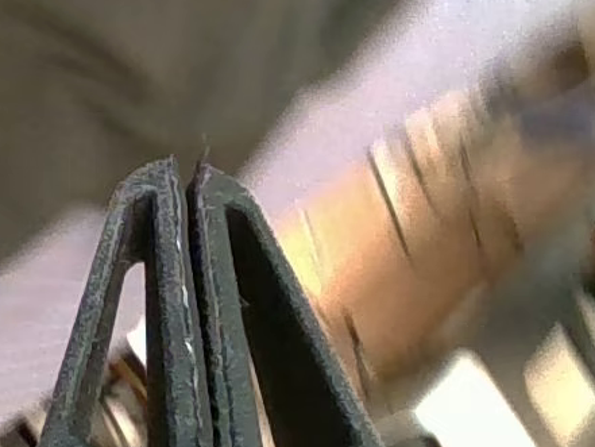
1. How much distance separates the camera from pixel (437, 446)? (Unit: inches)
roughly 19.1 in
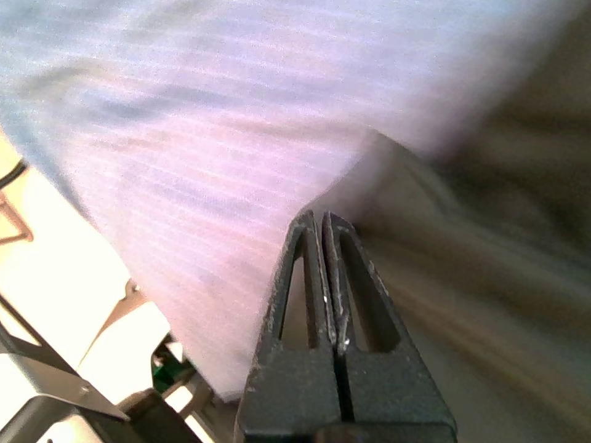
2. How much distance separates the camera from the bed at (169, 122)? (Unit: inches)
roughly 7.1 in
